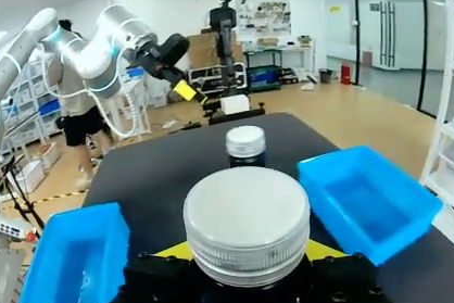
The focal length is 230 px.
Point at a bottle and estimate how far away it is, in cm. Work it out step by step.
Pixel: (246, 141)
Opposite edges: (226, 147), (265, 146)
Apparent span = √((265 - 226)² + (147 - 146)²) = 39 px
Real span ≈ 4.1 cm
Distance from the camera = focal length × real span / apparent span = 230 × 4.1 / 39 = 24.2 cm
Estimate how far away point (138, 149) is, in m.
0.671
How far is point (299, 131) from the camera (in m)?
0.702
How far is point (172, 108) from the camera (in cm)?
354.6
